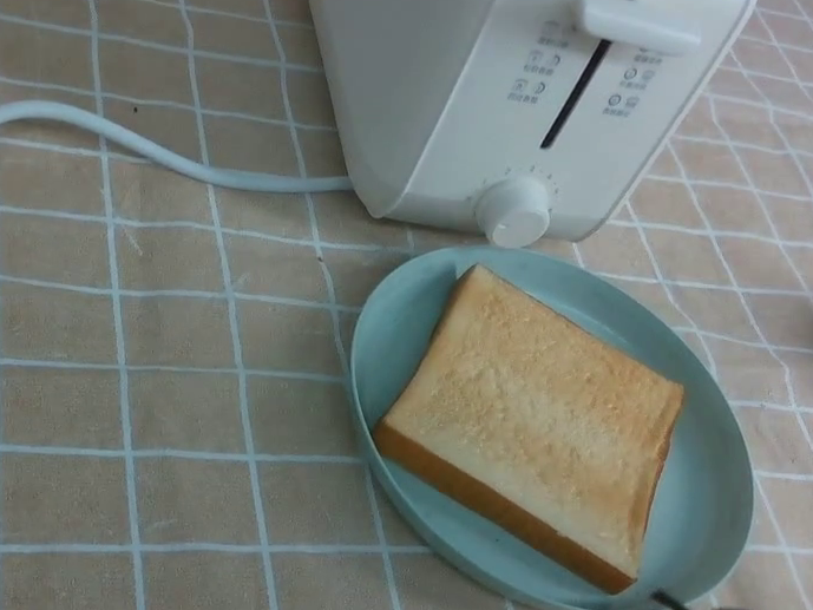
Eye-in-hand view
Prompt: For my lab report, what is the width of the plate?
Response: approx. 17.5 cm

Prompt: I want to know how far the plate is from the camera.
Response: approx. 44.0 cm

